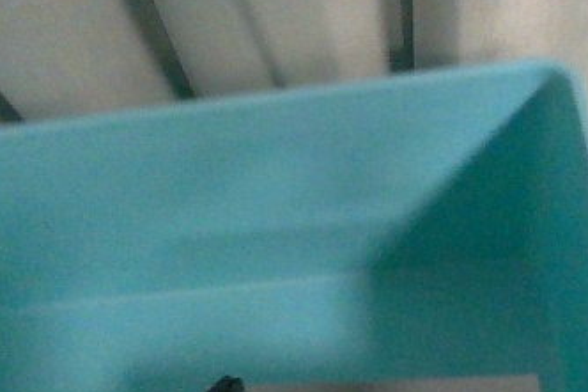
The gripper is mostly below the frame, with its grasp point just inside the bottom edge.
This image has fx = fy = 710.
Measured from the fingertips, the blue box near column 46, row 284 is 10.6 in away.
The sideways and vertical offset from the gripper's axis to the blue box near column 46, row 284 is 6.5 in to the left and 4.3 in down.
